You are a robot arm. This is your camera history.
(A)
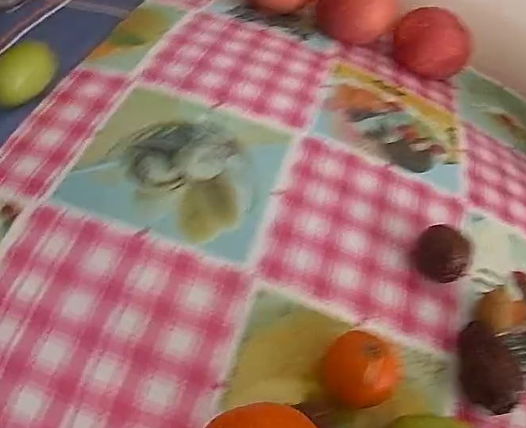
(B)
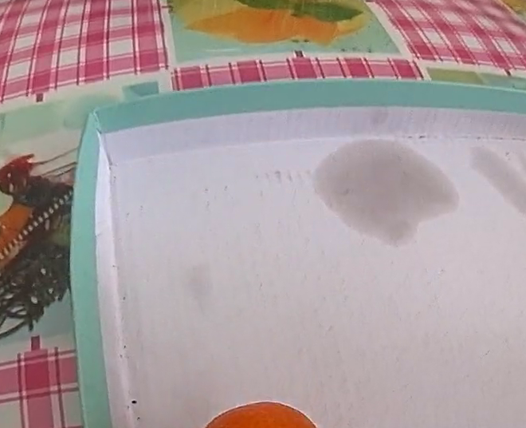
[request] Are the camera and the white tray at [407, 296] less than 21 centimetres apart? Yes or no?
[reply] Yes
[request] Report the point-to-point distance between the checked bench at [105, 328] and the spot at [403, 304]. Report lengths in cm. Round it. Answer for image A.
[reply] About 16 centimetres
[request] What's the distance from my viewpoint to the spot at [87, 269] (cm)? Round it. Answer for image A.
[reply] About 23 centimetres
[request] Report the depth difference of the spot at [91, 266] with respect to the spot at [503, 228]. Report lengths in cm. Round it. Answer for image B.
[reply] About -5 centimetres
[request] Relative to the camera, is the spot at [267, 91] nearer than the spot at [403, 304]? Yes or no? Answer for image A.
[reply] No
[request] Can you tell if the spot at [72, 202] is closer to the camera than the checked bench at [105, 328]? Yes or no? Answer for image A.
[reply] No
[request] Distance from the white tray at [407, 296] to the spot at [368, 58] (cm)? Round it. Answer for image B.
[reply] About 13 centimetres
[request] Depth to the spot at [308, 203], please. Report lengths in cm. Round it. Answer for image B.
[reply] About 19 centimetres
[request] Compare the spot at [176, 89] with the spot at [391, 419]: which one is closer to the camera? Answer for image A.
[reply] The spot at [391, 419]
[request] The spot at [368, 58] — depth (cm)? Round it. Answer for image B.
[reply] About 24 centimetres
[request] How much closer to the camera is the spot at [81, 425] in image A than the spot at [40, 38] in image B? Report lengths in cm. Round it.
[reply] 6 centimetres
